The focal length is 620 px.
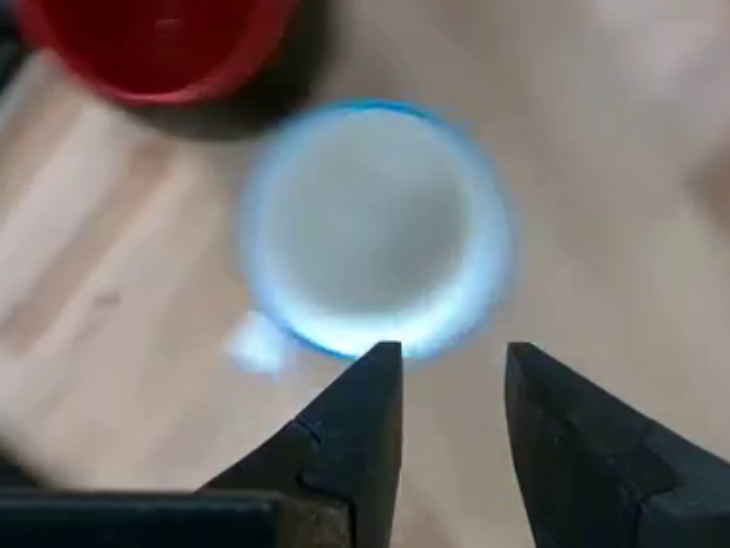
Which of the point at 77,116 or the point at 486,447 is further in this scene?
the point at 77,116

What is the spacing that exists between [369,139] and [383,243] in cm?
3.3

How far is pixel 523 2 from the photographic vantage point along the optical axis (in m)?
0.28

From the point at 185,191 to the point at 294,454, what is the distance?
0.31 meters

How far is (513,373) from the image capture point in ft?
0.32

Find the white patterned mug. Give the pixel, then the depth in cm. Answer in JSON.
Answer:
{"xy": [371, 227], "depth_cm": 19.8}

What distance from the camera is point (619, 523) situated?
0.06 metres

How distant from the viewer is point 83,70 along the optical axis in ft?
0.64

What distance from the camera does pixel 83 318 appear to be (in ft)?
1.22

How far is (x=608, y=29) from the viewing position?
32.3cm

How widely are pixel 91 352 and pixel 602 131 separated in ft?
1.01

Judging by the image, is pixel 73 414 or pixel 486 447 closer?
pixel 486 447

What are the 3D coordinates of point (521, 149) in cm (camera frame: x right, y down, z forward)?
(7.5, -6.0, 29.4)

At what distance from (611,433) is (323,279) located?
0.458 ft

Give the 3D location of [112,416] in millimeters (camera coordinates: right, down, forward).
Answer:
(-150, 85, 383)

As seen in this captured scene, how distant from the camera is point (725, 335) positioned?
30.1cm

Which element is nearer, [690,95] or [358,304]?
[358,304]

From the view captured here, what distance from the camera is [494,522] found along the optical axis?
1.072 feet
